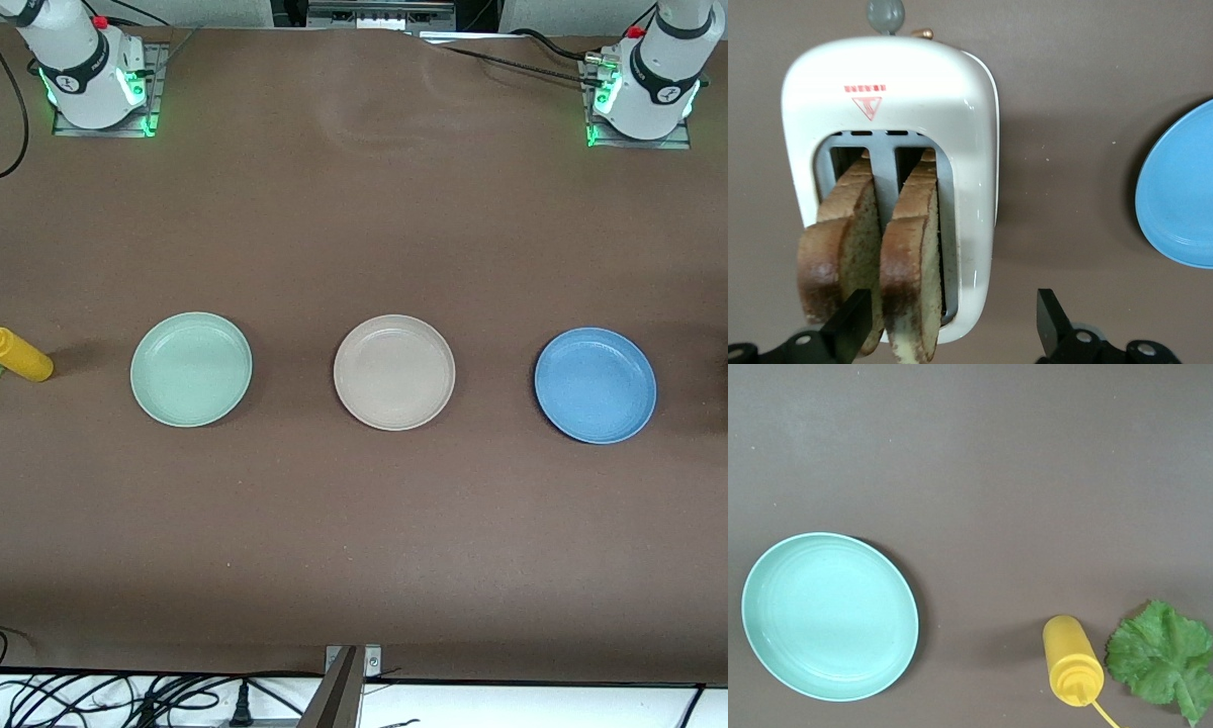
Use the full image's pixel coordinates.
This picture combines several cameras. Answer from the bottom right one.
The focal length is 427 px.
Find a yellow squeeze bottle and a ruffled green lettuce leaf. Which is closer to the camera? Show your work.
Yellow squeeze bottle: pixel (1072, 660), depth ~ 36.9 cm
Ruffled green lettuce leaf: pixel (1162, 660), depth ~ 50.2 cm
Compare the depths: 36.9 < 50.2
Answer: yellow squeeze bottle
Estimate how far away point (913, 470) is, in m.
0.457
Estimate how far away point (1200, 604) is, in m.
0.495
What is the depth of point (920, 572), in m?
0.486
